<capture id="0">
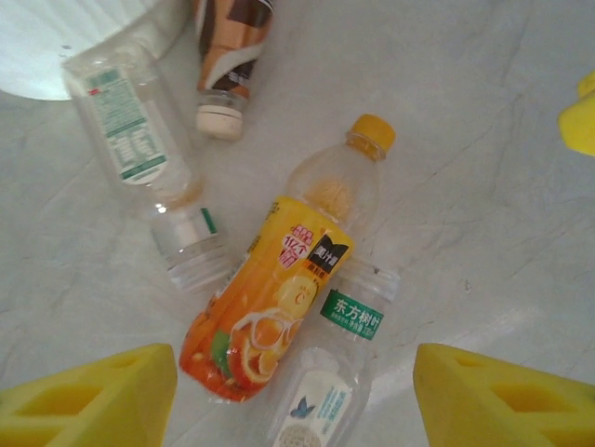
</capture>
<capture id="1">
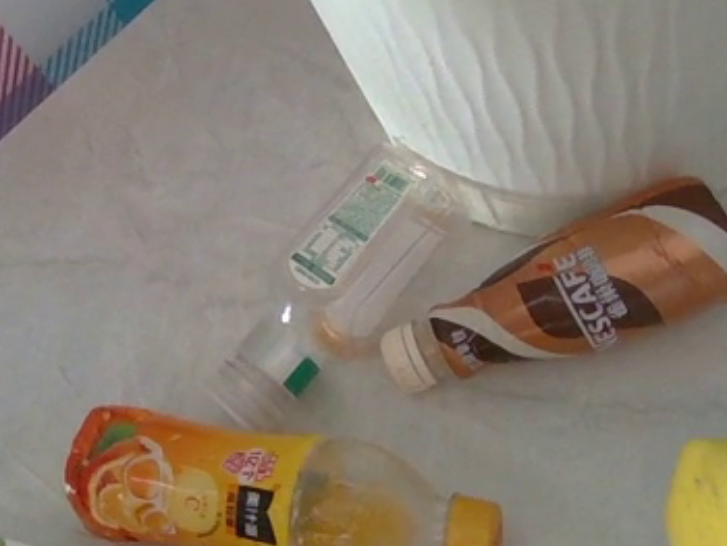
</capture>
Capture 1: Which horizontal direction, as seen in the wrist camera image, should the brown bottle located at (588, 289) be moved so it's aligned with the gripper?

left

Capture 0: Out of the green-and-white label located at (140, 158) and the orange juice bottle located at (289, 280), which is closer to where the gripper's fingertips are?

the orange juice bottle

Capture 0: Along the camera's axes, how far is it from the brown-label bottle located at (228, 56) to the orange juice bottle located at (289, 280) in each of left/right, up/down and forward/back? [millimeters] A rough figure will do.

42 mm to the right; 148 mm down; 27 mm back

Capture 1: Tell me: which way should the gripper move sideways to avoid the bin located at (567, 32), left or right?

left

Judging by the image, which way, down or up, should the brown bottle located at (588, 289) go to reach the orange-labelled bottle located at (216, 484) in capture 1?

down

